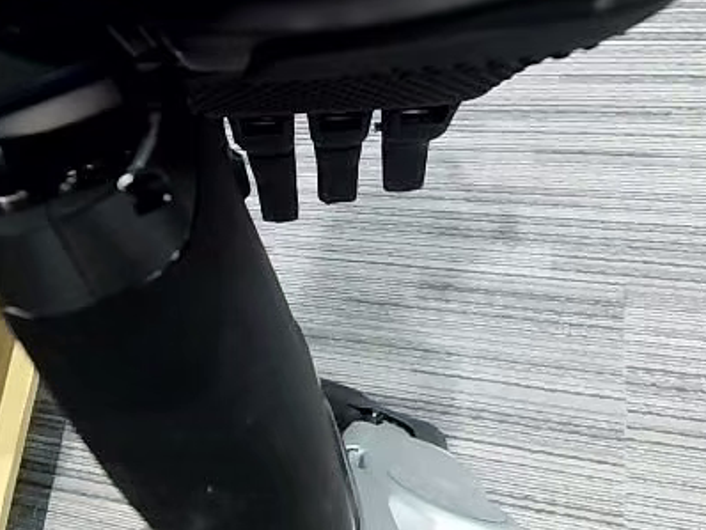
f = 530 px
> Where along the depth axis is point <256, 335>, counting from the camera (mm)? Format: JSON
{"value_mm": 72}
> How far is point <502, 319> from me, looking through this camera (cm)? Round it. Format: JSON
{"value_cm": 61}
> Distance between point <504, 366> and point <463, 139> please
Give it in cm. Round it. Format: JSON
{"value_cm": 26}
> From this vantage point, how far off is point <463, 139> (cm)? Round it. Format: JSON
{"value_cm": 65}
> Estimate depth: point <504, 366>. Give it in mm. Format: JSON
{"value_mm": 600}
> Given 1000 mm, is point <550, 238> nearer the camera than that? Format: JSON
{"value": true}
